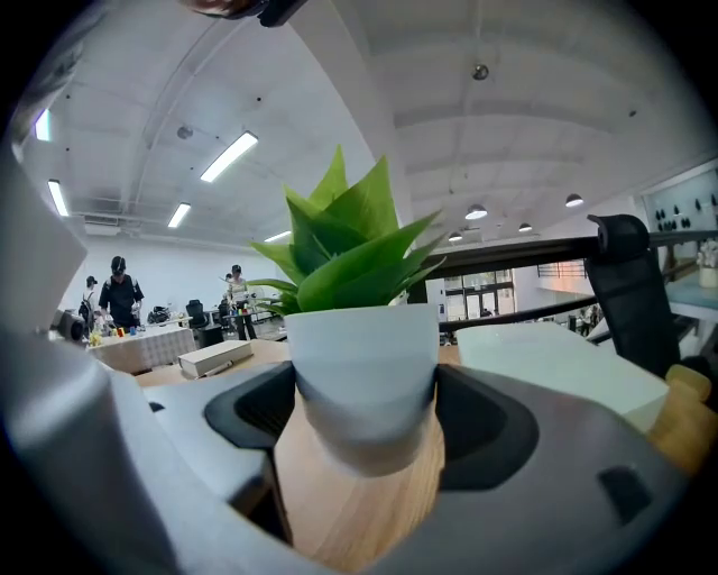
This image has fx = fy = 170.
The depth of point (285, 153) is 102.9 inches.
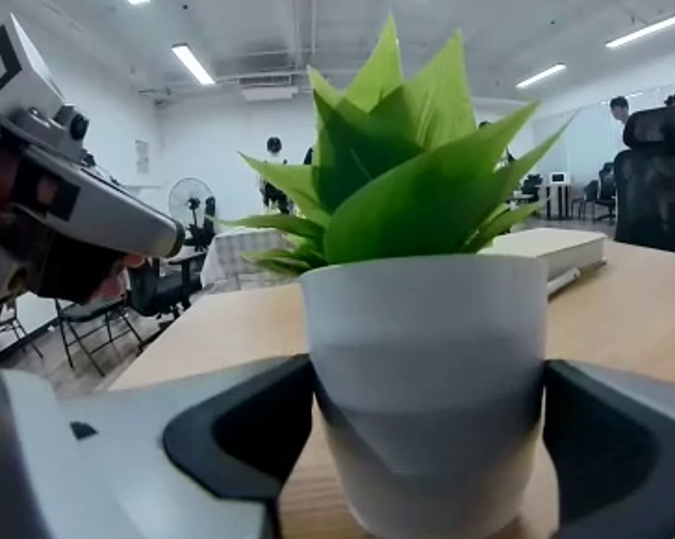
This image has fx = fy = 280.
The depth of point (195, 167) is 191.1 inches.
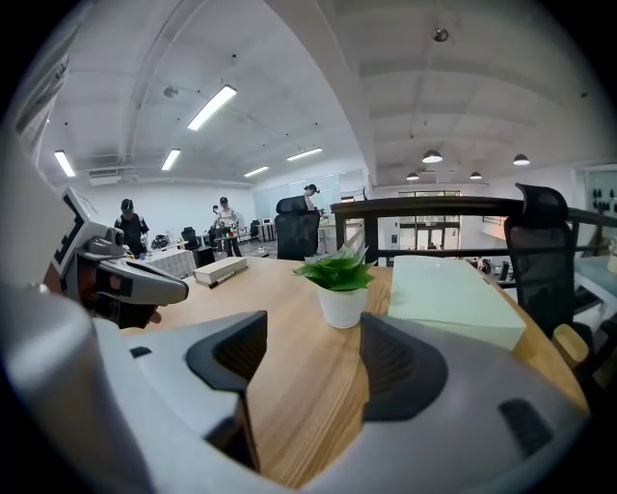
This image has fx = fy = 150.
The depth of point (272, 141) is 165.8 inches.
